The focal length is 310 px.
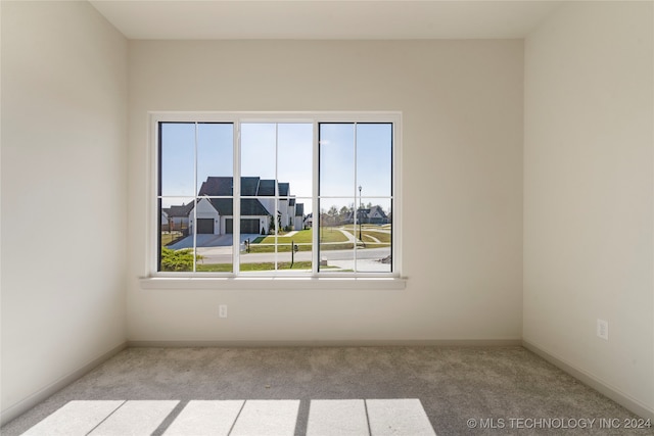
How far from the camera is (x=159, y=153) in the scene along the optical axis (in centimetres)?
307

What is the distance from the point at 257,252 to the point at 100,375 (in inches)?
60.5

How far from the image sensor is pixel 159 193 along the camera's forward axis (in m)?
3.08

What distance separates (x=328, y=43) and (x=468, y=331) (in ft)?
9.97

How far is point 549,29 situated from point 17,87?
3.98 m

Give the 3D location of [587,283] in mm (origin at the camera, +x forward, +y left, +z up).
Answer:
(2291, -1916, -482)

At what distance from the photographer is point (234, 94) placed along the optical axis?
2965 millimetres

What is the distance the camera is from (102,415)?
1.94 meters

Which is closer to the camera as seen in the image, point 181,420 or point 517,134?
point 181,420

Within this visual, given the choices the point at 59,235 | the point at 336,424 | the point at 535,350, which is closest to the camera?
the point at 336,424

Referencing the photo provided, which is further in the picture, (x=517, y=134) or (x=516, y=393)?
(x=517, y=134)

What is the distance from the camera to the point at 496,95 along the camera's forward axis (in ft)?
9.68

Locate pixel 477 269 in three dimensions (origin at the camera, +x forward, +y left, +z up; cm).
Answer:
(295, -143, -48)

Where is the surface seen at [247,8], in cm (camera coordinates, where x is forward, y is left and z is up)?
(252, 64, 170)

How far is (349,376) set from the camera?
2385mm

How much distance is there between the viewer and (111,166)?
276cm

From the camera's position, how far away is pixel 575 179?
2.39 meters

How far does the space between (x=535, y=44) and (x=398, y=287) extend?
8.33 feet

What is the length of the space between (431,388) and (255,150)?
2524 mm

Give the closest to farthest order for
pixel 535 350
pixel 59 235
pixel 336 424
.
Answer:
1. pixel 336 424
2. pixel 59 235
3. pixel 535 350

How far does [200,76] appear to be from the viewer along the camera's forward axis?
296 cm

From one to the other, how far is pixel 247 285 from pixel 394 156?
1.88 meters

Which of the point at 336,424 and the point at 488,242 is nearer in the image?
the point at 336,424
